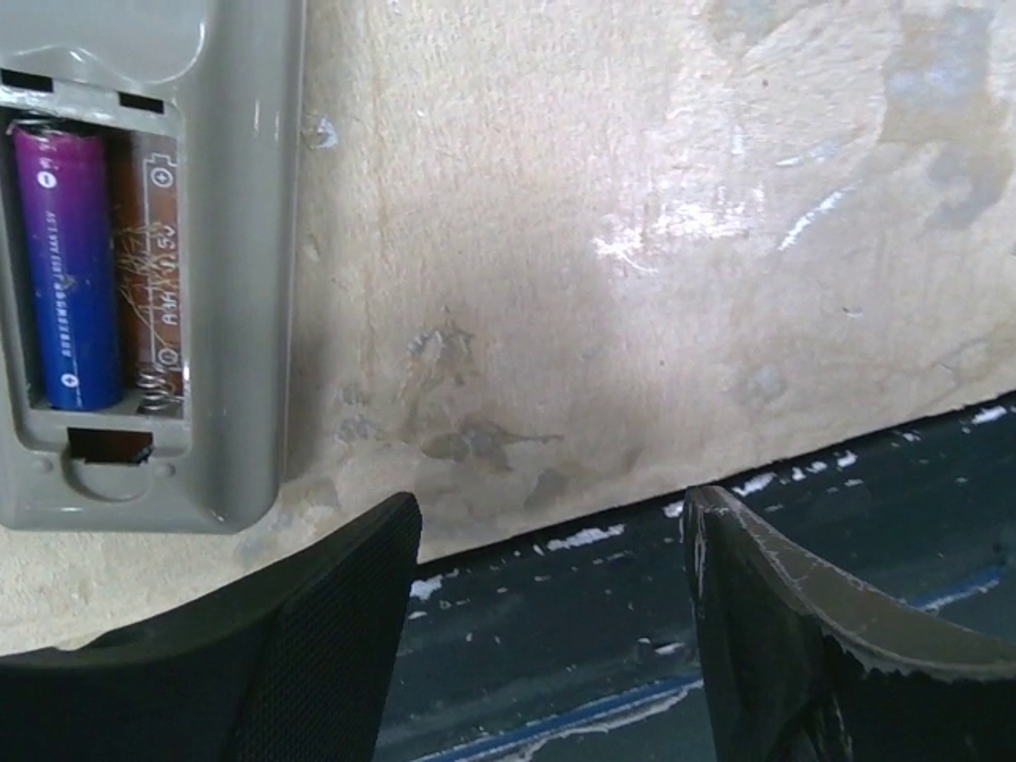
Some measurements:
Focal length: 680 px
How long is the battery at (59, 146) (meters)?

0.043 meters

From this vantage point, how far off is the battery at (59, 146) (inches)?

3.6 inches

